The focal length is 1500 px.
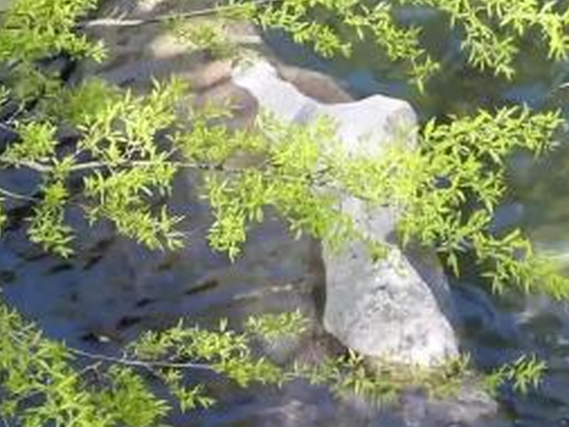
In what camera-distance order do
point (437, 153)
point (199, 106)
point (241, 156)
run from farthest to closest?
point (199, 106), point (241, 156), point (437, 153)

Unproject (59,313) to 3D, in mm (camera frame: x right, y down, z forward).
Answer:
(-991, 442, 6889)

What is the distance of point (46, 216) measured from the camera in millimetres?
4677

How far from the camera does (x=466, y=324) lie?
22.5 feet

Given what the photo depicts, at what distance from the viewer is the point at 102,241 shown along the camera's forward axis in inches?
285

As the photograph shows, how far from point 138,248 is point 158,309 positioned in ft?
1.35

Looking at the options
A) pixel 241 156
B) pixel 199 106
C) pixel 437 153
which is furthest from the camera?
pixel 199 106

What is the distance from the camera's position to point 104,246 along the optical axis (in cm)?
721

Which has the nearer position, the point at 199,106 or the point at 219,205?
the point at 219,205

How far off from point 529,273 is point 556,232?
3007 mm

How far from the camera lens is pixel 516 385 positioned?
258 inches

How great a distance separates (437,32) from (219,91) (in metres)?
1.43

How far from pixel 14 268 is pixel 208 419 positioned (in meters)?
1.33

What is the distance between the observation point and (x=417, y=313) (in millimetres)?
6578

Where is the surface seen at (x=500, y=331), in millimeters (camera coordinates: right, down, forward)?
(986, 543, 6836)

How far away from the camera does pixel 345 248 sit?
258 inches

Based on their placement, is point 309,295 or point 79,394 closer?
point 79,394

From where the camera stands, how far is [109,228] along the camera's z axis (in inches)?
289

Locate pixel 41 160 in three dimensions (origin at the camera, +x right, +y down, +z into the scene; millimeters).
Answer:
(-855, -191, 5469)

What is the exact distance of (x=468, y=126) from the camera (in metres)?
4.53

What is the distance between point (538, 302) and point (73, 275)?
2.16 metres

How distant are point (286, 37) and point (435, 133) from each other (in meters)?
4.20
